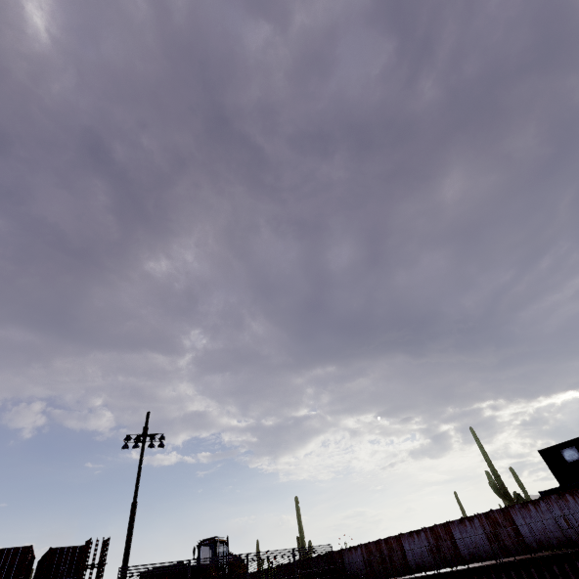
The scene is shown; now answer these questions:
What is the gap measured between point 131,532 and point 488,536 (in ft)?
66.2

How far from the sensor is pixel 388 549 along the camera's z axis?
22.6 metres

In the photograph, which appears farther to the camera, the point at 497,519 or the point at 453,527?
the point at 453,527

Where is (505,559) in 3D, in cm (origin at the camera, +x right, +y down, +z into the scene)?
(1313, 1671, 1890)

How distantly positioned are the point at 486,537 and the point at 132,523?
21.2 m

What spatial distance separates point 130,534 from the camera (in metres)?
17.3

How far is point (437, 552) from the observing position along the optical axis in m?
20.3

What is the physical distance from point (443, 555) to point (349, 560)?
27.1 feet

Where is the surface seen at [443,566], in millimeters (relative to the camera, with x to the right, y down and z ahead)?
(9840, 18017, 19777)

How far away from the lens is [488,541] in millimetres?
18608

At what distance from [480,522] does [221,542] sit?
61.4 feet

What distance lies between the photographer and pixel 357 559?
24.0 meters

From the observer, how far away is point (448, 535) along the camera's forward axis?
66.3ft

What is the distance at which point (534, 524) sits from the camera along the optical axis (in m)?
17.4

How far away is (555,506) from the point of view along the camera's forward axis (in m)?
17.1

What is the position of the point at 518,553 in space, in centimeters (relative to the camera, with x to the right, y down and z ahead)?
(1286, 1500, 1744)

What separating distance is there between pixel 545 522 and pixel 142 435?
24.6m

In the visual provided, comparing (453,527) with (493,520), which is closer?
(493,520)

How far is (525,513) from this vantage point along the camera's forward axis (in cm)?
1785

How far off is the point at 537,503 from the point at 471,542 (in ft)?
15.7
